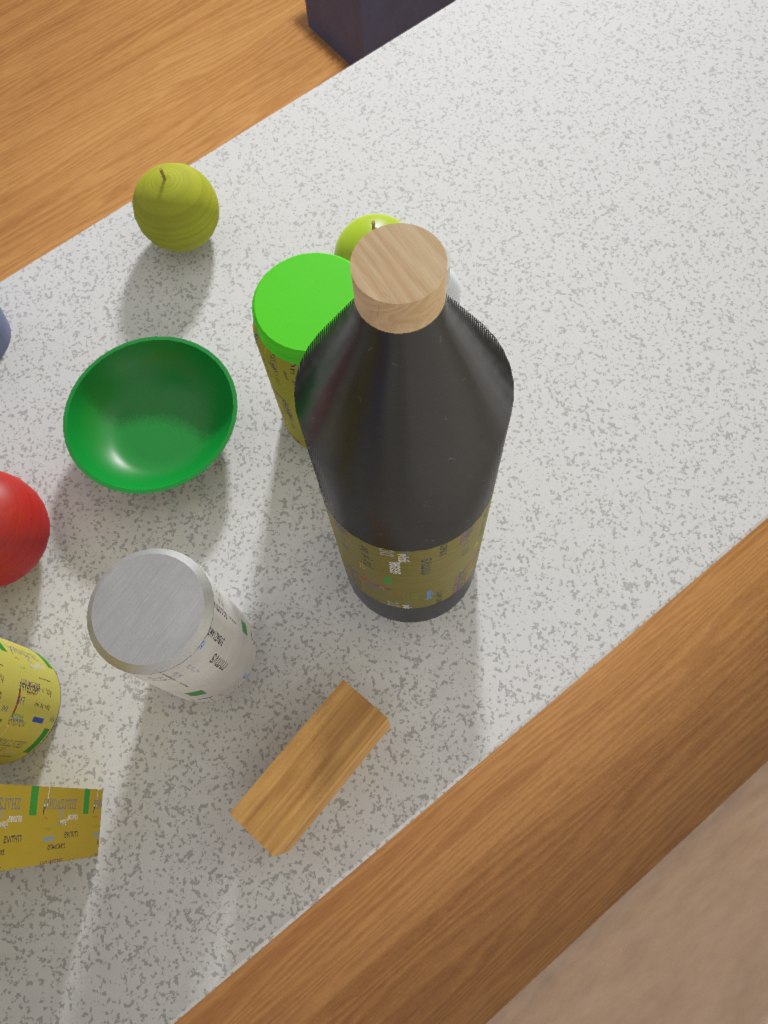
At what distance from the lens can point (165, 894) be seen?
47.1 centimetres

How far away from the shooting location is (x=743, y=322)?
0.588 metres

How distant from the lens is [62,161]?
1.638 m

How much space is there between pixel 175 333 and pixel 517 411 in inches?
10.41

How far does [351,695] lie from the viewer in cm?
45.5

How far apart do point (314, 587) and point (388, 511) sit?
0.713 feet

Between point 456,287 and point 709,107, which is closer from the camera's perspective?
point 456,287

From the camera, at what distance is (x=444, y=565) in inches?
16.22

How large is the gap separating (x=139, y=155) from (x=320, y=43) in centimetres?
46.8

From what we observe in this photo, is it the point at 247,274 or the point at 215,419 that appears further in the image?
the point at 247,274

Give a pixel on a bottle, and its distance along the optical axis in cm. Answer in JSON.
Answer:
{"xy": [405, 426], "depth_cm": 28.3}

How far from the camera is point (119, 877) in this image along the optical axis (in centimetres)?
47.5

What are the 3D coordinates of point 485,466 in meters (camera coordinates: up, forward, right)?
(0.018, 0.317, 0.040)

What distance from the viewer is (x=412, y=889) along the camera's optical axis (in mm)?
1141

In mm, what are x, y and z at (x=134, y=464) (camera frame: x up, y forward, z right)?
(34, 565, -177)

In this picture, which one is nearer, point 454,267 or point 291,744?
point 291,744

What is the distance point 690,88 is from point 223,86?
1305 mm

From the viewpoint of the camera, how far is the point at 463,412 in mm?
288

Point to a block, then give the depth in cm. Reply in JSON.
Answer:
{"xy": [311, 769], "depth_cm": 44.2}
